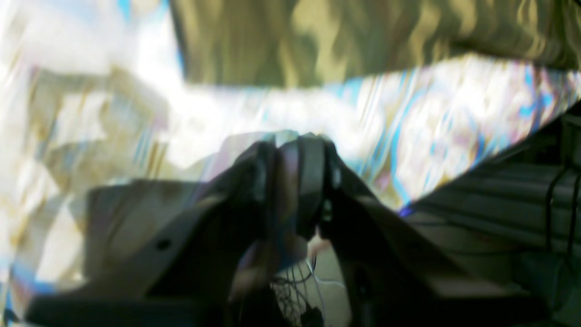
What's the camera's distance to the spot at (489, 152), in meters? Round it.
0.16

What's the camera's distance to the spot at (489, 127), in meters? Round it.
0.16

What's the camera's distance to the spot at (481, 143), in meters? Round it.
0.16

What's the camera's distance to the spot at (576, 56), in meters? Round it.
0.17

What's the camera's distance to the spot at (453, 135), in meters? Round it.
0.15

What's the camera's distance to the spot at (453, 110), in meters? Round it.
0.15

